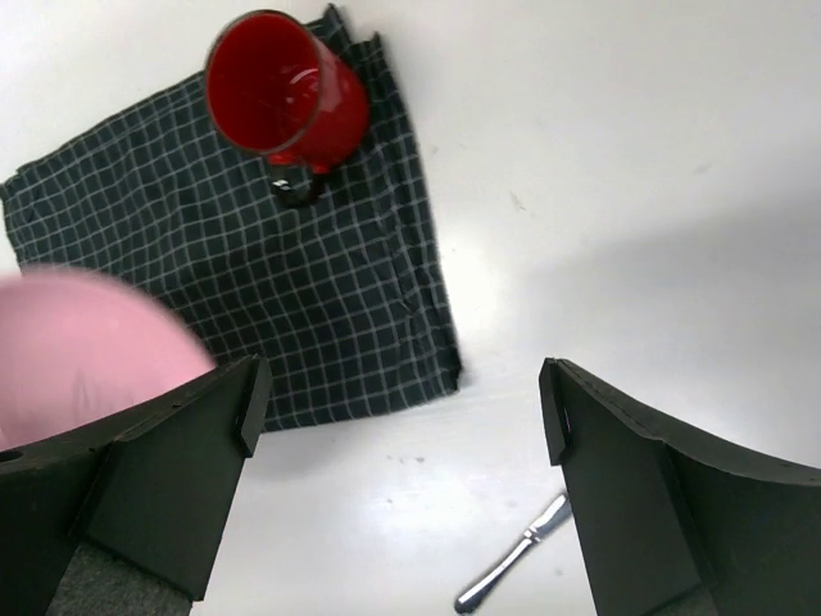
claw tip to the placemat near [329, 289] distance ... 0.261m
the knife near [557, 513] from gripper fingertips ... 0.285m
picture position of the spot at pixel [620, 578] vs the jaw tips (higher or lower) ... lower
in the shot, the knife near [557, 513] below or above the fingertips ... below
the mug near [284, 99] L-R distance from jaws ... 0.104m left
